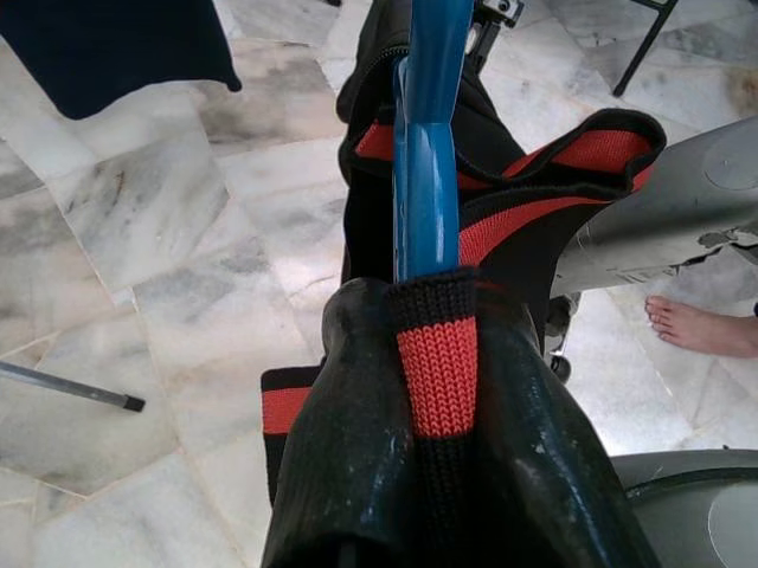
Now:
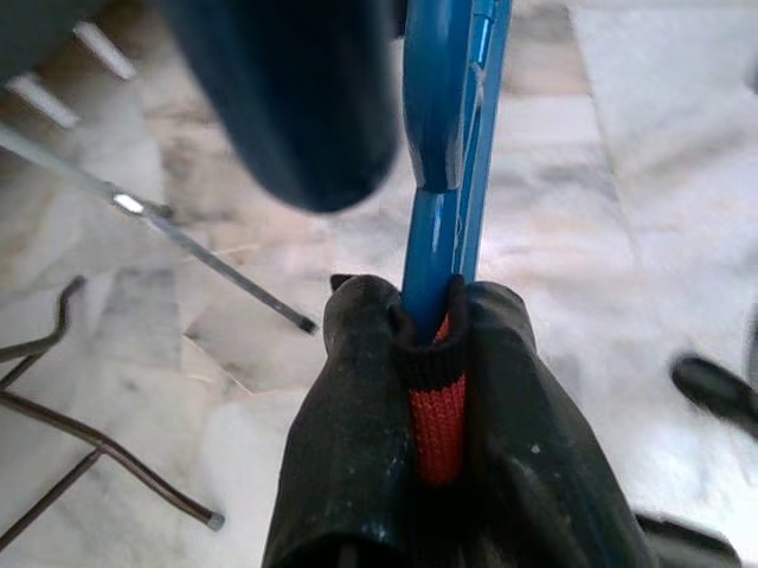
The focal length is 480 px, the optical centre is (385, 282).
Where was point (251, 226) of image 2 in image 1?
[42, 316]
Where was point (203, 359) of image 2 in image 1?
[12, 479]
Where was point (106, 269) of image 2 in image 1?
out of view
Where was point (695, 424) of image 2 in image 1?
hidden
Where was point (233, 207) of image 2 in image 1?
[13, 301]
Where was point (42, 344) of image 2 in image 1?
out of view
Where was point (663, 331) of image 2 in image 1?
hidden
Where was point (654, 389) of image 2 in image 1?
hidden
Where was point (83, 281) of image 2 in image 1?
out of view
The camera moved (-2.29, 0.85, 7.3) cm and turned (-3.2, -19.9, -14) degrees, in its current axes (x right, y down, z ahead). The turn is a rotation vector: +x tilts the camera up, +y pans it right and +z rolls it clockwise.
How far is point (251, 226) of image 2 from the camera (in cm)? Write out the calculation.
Same point in image 1: (42, 316)
Lens distortion: small
With the camera's turn undone = (42, 316) rotated by (3.2, 19.9, 14) degrees = (254, 233)
Shift in y = 233 - 226 = 7 px, too small to triangulate
Depth by eye ≈ 101.4 cm
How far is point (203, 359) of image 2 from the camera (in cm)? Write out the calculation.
Same point in image 1: (12, 479)
Lens distortion: small
With the camera's turn undone = (12, 479) rotated by (3.2, 19.9, 14) degrees = (207, 357)
Shift in x = 207 - 203 = 4 px, too small to triangulate
Depth by eye ≈ 93.4 cm
